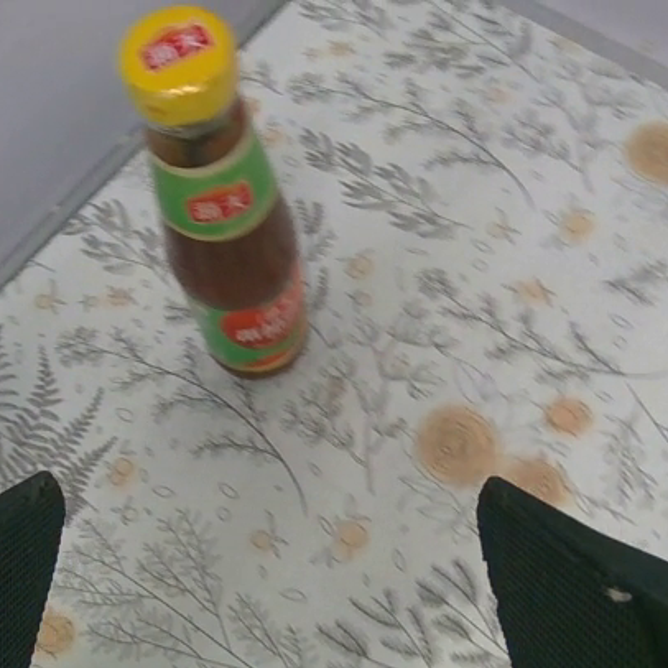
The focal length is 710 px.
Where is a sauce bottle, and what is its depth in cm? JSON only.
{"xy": [229, 222], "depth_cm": 23.4}
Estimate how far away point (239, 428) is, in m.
0.351
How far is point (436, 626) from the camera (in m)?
0.313
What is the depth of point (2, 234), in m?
0.424
